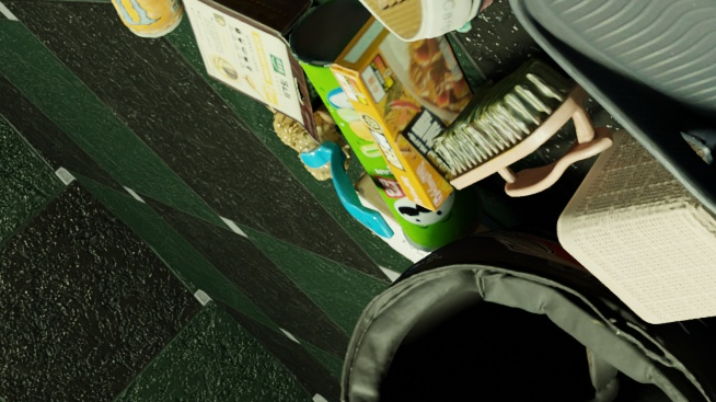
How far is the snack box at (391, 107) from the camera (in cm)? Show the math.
Edge pixels: (360, 30), (455, 188)
Real size ≈ 12.4 cm
Size in pixels = √((455 − 360)² + (188 − 30)²) = 184 px
Focal length ≈ 1000 px
Depth = focal length × real size / size in pixels = 1000 × 12.4 / 184 = 67.4 cm
